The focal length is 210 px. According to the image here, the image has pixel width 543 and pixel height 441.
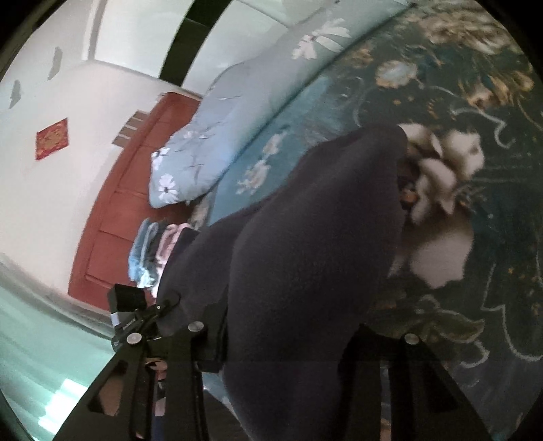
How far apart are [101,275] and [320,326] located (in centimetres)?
123.5

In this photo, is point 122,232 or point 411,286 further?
point 122,232

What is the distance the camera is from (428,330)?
0.097 meters

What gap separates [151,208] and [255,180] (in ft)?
2.958

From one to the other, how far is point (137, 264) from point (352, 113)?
2.210ft

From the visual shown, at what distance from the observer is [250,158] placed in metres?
0.566

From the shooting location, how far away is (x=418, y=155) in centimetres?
14.3

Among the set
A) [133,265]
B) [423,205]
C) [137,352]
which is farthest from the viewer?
[133,265]

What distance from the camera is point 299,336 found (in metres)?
0.074

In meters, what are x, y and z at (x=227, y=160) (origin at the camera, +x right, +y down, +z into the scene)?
(-0.154, -0.260, 0.711)

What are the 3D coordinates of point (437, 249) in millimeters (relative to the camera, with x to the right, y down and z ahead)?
(119, 12, 112)

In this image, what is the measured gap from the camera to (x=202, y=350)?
2.81 inches

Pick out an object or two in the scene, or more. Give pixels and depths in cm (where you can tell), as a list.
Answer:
- red-brown wooden headboard (112, 210): 96.4 cm
- light blue floral pillow (217, 136)

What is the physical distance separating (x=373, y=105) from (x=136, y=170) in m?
1.357

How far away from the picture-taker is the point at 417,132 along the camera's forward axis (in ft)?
0.481

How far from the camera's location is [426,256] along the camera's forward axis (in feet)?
0.389

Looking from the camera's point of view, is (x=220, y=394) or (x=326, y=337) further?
(x=220, y=394)

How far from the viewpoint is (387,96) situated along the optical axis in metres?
0.189
